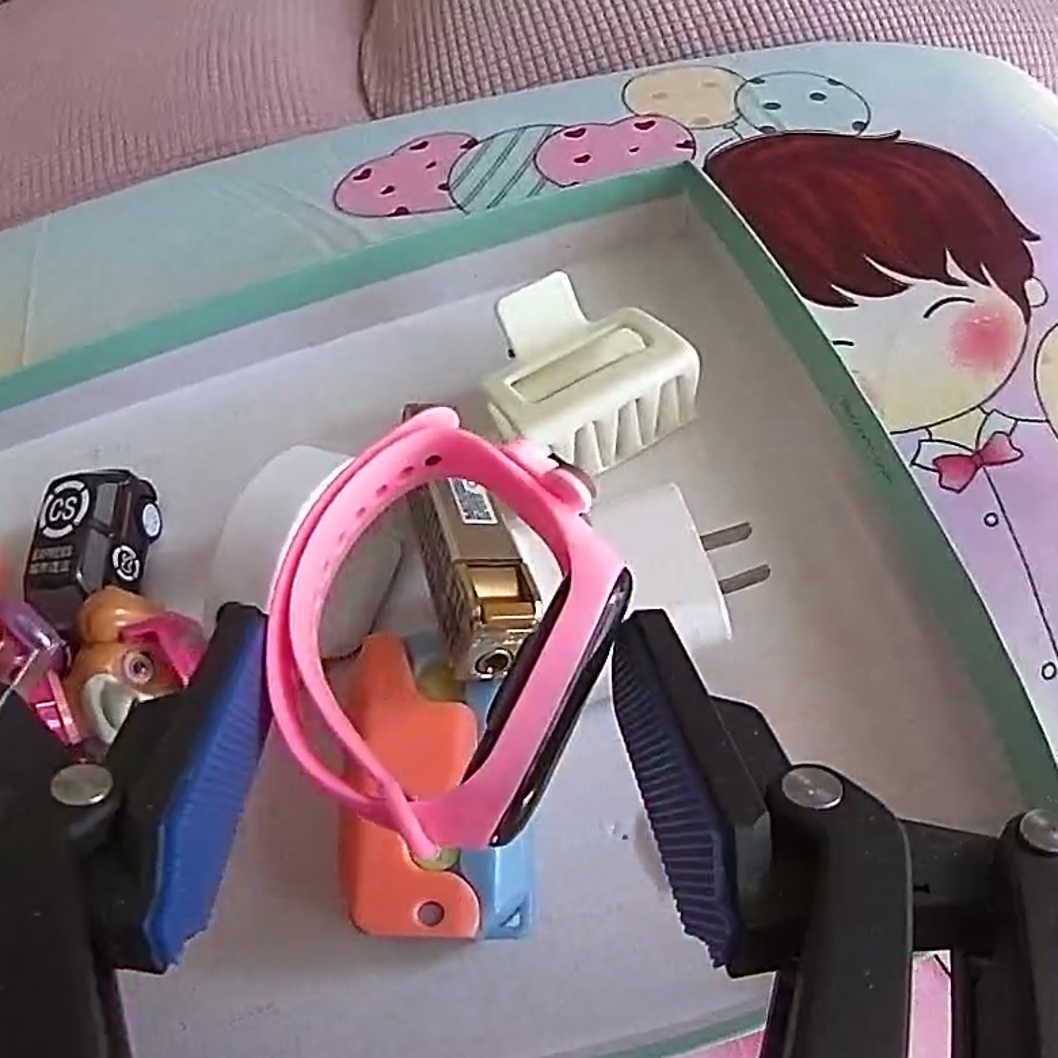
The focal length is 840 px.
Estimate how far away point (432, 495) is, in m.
0.193
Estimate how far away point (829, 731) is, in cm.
16.7
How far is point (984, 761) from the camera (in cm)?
14.5
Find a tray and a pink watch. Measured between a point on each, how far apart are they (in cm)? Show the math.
Tray: at (867, 647), depth ≈ 17.5 cm
Pink watch: at (551, 678), depth ≈ 10.8 cm
Gap in the image plane ≈ 9.1 cm
Depth gap = 17.5 − 10.8 = 6.7 cm
Distance = √(gap in the image plane² + depth gap²) = √(9.1² + 6.7²) = 11.3 cm
